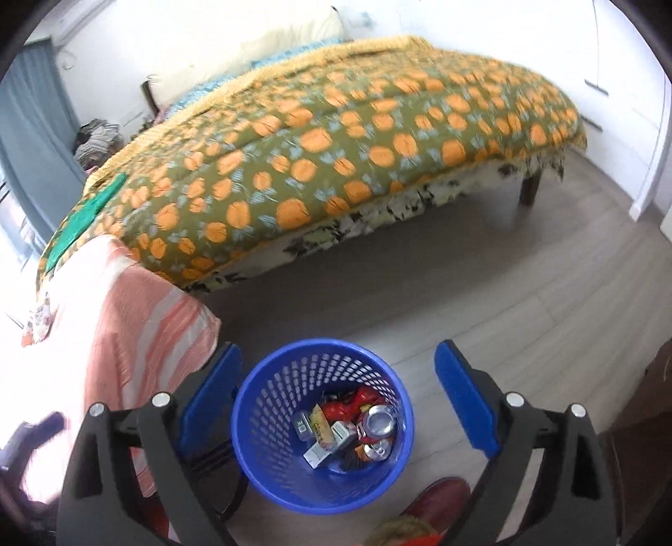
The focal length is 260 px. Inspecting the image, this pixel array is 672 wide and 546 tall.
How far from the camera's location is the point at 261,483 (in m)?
0.256

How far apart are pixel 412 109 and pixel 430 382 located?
22.30 inches

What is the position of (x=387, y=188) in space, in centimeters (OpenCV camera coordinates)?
(8.5, -14.7, 39.9)

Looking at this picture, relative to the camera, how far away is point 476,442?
0.220 ft

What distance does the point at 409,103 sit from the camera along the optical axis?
1.265 ft

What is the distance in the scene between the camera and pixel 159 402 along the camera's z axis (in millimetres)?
65

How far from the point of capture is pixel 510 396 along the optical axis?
0.069 metres

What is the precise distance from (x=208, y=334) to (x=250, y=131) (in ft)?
1.315

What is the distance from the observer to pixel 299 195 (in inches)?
15.27

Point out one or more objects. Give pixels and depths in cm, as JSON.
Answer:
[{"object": "floor", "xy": [420, 286], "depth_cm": 67.2}]

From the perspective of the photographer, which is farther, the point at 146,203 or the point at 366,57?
the point at 366,57

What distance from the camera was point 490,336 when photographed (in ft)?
1.786

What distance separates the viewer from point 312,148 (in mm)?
384

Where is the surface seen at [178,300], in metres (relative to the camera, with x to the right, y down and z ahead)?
(-0.290, 0.040, 0.414)

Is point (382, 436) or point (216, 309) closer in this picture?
point (382, 436)

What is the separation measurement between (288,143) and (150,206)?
28.9 cm

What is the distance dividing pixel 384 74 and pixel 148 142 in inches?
38.52

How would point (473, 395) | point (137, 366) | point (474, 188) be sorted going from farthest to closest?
point (474, 188)
point (137, 366)
point (473, 395)
